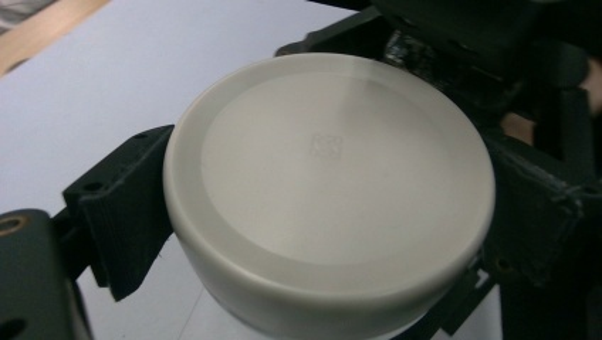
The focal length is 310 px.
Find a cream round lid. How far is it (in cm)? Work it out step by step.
Pixel: (328, 177)
Edges: (165, 175), (491, 175)
Span in the image = 491 - 165 = 326 px
Physical span: about 7.9 cm
Distance from the camera = focal length * physical span / span in the image = 310 * 7.9 / 326 = 7.5 cm
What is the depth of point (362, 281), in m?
0.06
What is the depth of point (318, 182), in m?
0.07
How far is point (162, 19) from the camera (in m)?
0.40
